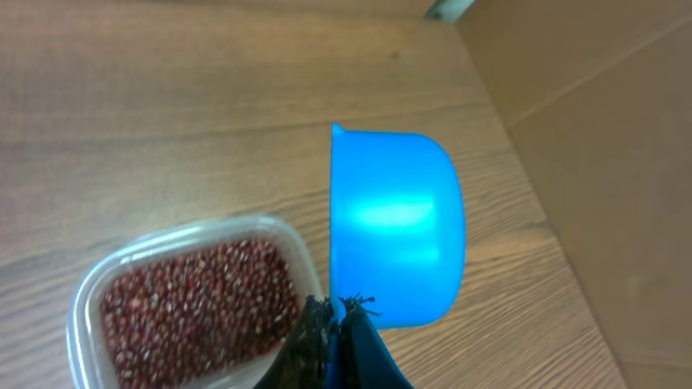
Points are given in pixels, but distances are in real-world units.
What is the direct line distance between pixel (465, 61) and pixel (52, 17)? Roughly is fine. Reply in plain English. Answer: Taking depth into account, pixel (465, 61) and pixel (52, 17) are 55 cm apart.
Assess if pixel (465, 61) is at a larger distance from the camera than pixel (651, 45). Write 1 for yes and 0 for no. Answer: 1
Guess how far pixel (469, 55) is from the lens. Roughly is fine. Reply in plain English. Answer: The depth of pixel (469, 55) is 60 cm.
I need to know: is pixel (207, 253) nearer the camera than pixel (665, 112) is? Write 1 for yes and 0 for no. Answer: 1
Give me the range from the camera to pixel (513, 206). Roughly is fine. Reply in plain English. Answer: The depth of pixel (513, 206) is 51 cm.
